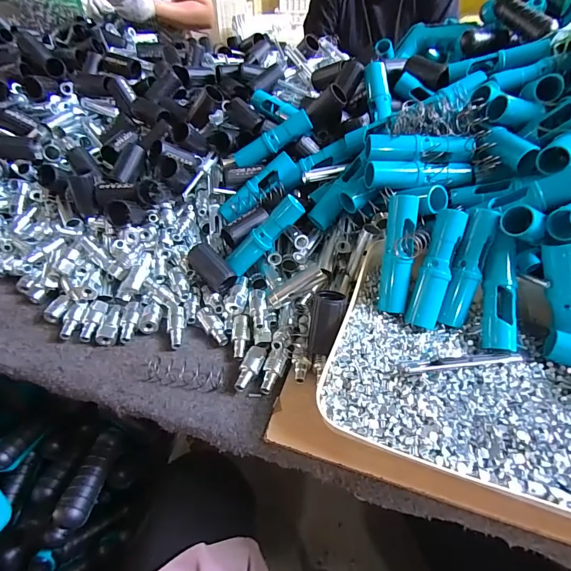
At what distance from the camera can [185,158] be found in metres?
0.560

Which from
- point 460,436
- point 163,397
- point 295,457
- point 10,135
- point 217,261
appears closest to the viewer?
point 460,436

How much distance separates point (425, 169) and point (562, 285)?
0.178 meters

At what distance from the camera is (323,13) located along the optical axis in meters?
1.210

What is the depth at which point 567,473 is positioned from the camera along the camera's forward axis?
293 mm

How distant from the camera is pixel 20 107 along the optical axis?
60.4cm

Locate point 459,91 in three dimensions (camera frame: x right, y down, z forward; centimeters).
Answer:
(23.0, -25.7, 49.3)

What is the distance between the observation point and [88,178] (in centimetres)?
50.7

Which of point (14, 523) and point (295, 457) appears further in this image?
point (14, 523)

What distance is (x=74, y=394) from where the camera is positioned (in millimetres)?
405

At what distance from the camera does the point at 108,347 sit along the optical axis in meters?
0.431

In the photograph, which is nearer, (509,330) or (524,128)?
(509,330)

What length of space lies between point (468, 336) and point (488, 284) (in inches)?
2.22

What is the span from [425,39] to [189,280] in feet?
1.807

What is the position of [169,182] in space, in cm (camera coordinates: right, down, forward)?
(-16.6, -14.7, 53.2)

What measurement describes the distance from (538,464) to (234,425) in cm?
25.9

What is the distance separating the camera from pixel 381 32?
1203mm

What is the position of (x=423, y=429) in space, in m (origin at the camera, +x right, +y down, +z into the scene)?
(0.114, 0.119, 0.309)

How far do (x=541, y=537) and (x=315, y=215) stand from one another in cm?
37.4

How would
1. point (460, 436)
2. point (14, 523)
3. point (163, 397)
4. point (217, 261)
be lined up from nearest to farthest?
point (460, 436) < point (163, 397) < point (217, 261) < point (14, 523)

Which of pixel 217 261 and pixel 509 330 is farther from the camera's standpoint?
pixel 217 261

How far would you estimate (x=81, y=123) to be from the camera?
633 mm

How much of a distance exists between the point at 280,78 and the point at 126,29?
1.621 feet
